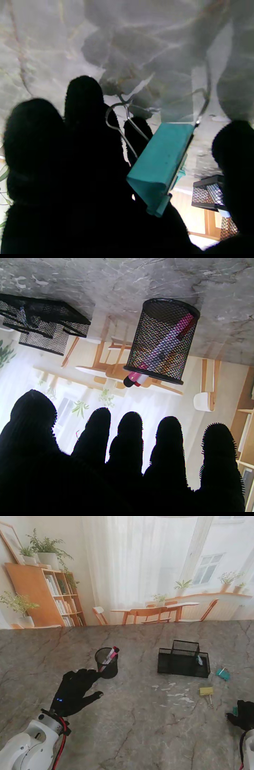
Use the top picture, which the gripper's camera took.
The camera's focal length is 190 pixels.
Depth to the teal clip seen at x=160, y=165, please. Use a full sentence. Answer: The depth of the teal clip seen at x=160, y=165 is 0.087 meters.
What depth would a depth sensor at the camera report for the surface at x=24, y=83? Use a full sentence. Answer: The range from the camera to the surface at x=24, y=83 is 0.120 meters.
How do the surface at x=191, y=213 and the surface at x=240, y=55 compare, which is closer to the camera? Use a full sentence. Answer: Between the surface at x=240, y=55 and the surface at x=191, y=213, the nearer to the camera turns out to be the surface at x=240, y=55.
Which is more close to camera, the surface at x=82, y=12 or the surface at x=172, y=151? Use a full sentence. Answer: When the surface at x=82, y=12 and the surface at x=172, y=151 are compared by distance to the camera, the closer is the surface at x=82, y=12.
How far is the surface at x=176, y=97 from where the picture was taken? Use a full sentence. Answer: Measured from the camera, the surface at x=176, y=97 is 0.095 meters away.
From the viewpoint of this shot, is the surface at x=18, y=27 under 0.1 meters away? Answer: yep
